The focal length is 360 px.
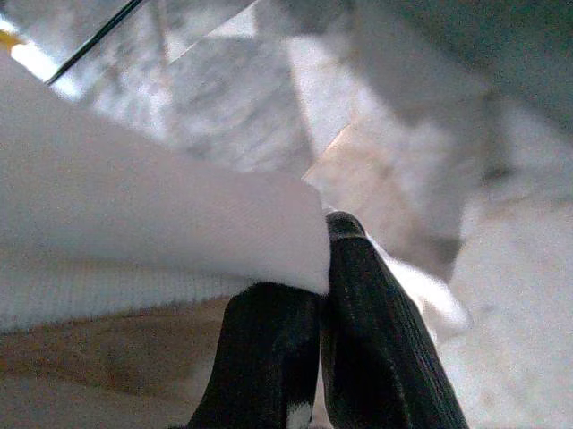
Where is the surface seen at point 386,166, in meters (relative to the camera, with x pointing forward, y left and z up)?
(0.664, -0.182, 0.083)

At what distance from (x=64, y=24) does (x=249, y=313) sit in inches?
52.79

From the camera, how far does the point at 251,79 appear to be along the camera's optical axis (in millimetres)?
809

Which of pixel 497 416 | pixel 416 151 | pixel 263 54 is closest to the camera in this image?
pixel 497 416

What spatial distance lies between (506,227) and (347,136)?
1.030 feet

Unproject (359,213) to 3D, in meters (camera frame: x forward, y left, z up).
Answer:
(0.658, -0.132, -0.002)

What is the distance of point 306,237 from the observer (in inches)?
2.68

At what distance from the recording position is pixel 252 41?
0.835 metres

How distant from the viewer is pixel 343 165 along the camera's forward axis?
690mm

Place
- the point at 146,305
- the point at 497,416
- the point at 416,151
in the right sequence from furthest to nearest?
1. the point at 416,151
2. the point at 497,416
3. the point at 146,305

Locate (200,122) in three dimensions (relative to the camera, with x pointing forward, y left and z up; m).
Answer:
(0.824, 0.194, 0.203)

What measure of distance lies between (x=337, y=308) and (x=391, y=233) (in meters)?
0.599

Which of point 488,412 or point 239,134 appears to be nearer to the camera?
point 488,412

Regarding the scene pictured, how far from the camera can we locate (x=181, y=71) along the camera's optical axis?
0.880m

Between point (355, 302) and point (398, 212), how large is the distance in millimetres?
607

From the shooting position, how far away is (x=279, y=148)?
742 millimetres

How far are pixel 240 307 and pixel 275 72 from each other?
2.625ft

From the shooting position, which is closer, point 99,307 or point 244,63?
point 99,307

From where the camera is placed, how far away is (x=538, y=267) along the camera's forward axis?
551 millimetres

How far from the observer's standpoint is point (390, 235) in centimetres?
63.4

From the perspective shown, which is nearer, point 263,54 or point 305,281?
point 305,281

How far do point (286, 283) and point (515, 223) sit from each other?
0.628 metres

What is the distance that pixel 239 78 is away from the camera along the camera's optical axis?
0.820m
